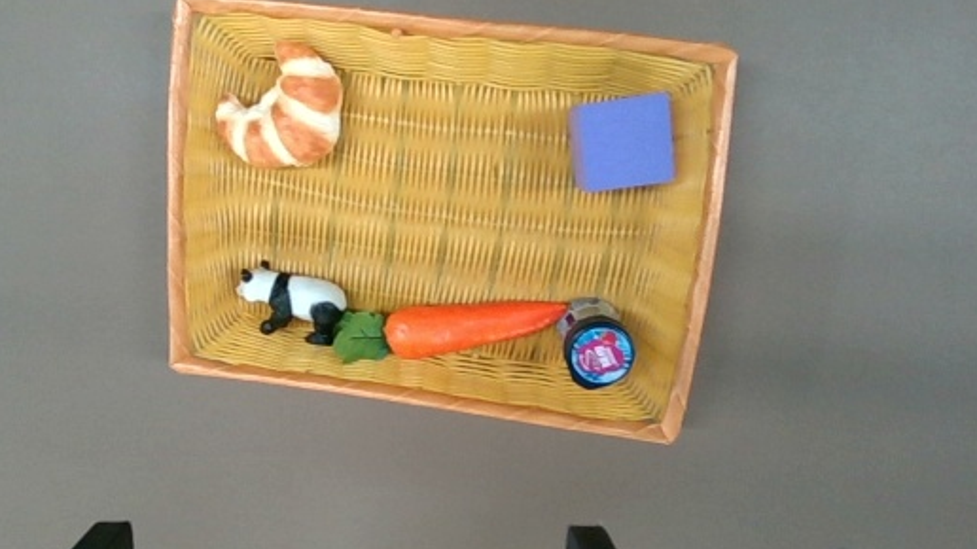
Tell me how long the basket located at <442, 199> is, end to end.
39.9 centimeters.
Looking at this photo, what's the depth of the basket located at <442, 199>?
58.9 centimeters.
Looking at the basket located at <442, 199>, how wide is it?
27.9 centimeters.
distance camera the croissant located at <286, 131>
54.4 centimeters.
